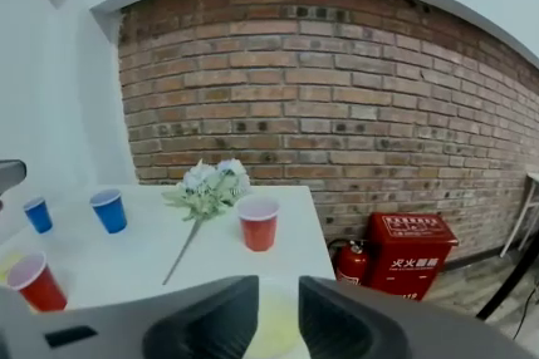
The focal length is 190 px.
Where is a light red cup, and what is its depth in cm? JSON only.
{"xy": [259, 212], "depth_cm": 29.1}
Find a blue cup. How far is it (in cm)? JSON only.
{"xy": [108, 205], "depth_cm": 29.2}
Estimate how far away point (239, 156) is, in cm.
71.6
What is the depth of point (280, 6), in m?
0.51
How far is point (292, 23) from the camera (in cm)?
53.8
